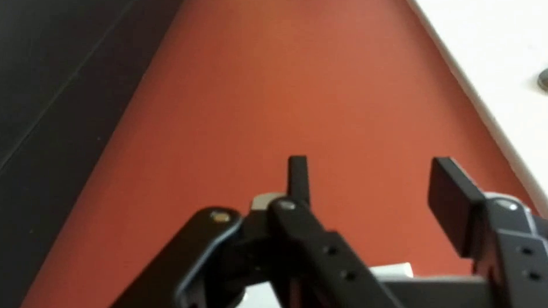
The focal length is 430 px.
Q1. Can you see whether the point at 485,221 or the point at 27,134 is farther from the camera?
A1. The point at 27,134 is farther.

Q2. Work out how far the point at 48,239 is from the point at 485,221.
A2. Roughly 42.0 centimeters in a straight line.

Q3. Measure how far the point at 115,91 and the point at 543,87 are from each other.
A3. Around 49.8 centimeters.

Q4. Estimate the distance that separates the point at 148,288 and the point at 27,134.
A4. It comes to 37.4 centimeters.

